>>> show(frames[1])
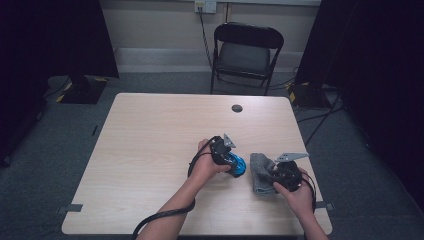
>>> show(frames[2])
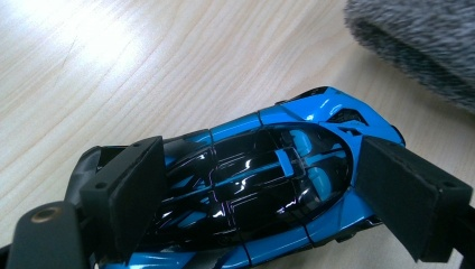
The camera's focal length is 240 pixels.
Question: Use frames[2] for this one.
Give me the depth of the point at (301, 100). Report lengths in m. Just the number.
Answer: 0.117

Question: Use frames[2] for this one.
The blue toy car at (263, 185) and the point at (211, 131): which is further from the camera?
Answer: point at (211, 131)

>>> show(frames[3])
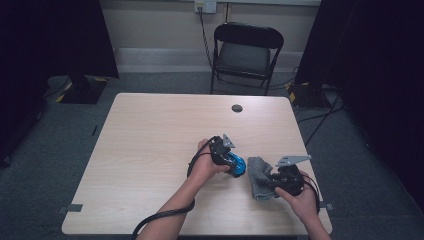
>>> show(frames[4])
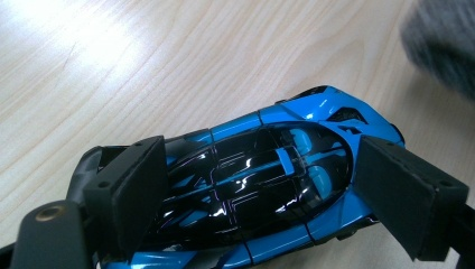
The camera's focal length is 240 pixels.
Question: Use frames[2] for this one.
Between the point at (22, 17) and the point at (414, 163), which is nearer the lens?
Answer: point at (414, 163)

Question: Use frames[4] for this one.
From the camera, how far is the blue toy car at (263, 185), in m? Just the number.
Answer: 0.095

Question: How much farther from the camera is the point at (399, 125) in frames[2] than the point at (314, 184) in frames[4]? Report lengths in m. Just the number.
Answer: 0.036

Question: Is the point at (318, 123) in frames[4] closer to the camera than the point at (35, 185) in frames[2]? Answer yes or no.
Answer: Yes.

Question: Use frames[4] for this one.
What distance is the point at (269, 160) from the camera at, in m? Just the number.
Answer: 0.097

